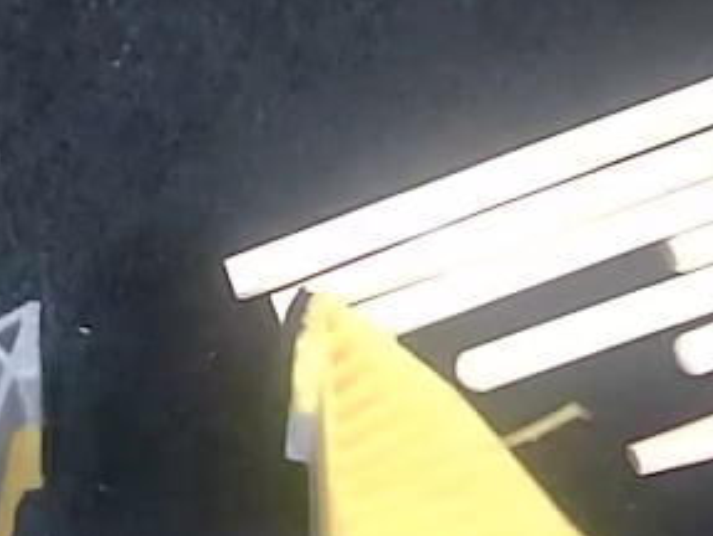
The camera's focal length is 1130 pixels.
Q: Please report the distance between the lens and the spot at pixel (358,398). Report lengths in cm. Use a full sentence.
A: In camera coordinates, the spot at pixel (358,398) has a depth of 12.5 cm.
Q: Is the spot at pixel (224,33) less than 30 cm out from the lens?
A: Yes.
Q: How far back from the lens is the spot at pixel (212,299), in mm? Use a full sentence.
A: Seen from the camera, the spot at pixel (212,299) lies at a depth of 143 mm.
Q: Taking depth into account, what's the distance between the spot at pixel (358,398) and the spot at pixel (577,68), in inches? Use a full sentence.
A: A string stretched from the spot at pixel (358,398) to the spot at pixel (577,68) would measure 2.2 in.
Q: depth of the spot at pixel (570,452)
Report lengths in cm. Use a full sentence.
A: The camera is separated from the spot at pixel (570,452) by 15.6 cm.
